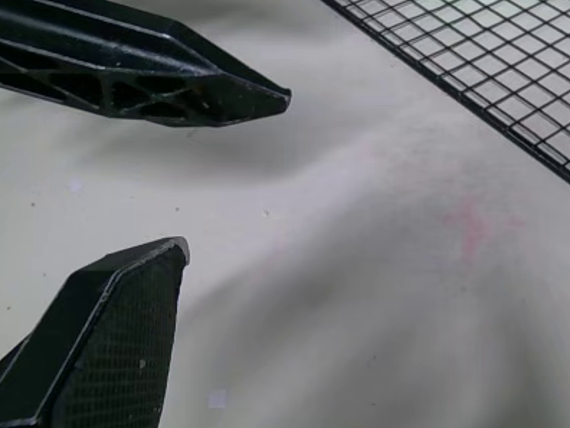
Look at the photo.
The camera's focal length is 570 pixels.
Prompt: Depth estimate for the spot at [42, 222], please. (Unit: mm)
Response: 199 millimetres

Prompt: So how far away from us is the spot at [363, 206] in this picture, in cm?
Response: 19.3 centimetres

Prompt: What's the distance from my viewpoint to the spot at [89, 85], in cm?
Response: 13.3 centimetres

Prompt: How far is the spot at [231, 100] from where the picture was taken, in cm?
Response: 13.0 centimetres

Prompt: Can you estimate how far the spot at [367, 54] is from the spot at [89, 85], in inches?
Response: 5.8 inches

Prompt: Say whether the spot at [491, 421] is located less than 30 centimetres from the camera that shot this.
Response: Yes

